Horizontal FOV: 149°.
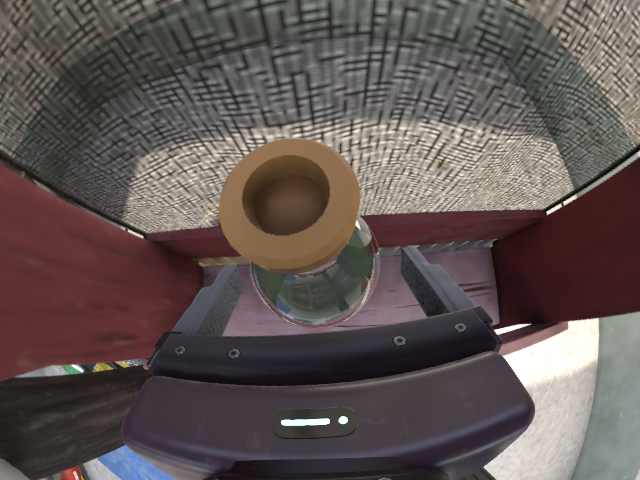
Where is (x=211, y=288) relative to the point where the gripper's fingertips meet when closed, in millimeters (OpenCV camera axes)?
(-62, 8, -33)

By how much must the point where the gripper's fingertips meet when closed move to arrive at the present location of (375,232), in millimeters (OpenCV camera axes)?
(61, -28, 103)

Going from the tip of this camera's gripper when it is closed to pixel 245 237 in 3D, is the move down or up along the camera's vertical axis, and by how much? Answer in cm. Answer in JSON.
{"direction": "up", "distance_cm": 2.0}

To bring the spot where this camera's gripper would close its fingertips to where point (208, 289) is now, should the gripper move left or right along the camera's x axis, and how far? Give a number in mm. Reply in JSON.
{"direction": "left", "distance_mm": 64}

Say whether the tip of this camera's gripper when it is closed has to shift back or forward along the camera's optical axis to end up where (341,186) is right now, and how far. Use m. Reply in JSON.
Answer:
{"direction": "back", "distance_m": 0.100}

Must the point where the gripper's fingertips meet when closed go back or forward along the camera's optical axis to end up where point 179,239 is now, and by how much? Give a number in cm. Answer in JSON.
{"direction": "forward", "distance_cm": 8.9}

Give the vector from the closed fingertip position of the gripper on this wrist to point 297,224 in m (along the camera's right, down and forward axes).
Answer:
(-0.006, -0.024, -0.092)

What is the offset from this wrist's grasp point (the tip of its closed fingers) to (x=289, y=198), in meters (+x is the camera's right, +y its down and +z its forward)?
(-0.009, -0.032, -0.090)

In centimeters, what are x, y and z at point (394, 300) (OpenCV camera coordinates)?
(11.2, 9.1, 35.0)

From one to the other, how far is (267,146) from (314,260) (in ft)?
0.120

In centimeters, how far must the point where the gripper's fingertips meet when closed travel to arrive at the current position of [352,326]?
21.6

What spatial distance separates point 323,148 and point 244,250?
0.036 m

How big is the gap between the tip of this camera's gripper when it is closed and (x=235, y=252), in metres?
0.197

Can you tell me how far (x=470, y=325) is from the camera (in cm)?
6.5

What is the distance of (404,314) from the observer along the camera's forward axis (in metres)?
0.343

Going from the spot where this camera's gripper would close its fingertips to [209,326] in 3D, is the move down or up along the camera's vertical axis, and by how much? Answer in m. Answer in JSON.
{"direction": "down", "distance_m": 0.023}

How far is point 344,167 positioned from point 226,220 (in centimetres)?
3.5

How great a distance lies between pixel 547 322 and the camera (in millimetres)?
213

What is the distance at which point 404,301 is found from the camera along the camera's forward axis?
0.349 metres

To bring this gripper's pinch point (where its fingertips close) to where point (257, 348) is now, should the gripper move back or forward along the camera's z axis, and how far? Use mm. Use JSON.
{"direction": "back", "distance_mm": 94}
